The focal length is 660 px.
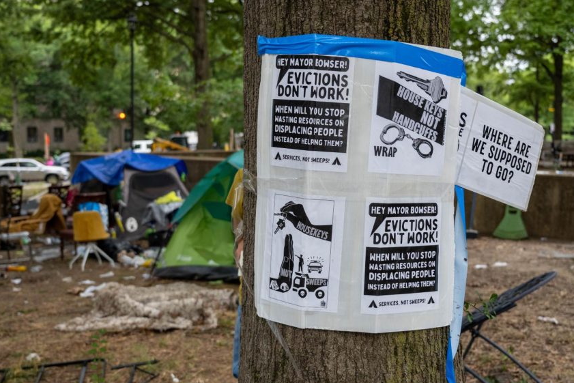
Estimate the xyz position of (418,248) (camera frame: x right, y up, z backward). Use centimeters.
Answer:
(42, -18, -215)

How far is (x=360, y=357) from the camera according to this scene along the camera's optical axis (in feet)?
7.05

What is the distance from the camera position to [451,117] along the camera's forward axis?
221 cm

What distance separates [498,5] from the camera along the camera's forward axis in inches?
956

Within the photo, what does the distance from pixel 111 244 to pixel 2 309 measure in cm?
345

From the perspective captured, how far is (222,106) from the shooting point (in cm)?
1939

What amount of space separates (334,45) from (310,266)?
701 mm

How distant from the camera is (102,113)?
157 feet

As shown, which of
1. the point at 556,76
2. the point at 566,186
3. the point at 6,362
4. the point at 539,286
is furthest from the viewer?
the point at 556,76

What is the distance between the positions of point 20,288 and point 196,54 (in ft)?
45.6

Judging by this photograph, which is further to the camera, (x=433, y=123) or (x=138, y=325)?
(x=138, y=325)

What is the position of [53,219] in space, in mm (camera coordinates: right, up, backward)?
(-4084, -489, -11709)

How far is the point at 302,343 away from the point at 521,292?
108 inches

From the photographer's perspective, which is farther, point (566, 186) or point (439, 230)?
point (566, 186)

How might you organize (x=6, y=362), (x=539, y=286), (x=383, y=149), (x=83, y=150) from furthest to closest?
(x=83, y=150) → (x=6, y=362) → (x=539, y=286) → (x=383, y=149)

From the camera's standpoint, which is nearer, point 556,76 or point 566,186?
point 566,186

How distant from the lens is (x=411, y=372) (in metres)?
2.20

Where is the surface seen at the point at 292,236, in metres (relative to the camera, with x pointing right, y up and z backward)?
(0.02, -0.14, -2.13)

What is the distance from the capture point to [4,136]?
2301 inches

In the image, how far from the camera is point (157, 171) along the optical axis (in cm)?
1366

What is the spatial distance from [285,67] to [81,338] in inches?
203

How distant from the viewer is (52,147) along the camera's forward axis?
57.3 meters

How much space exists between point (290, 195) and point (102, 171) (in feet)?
39.6
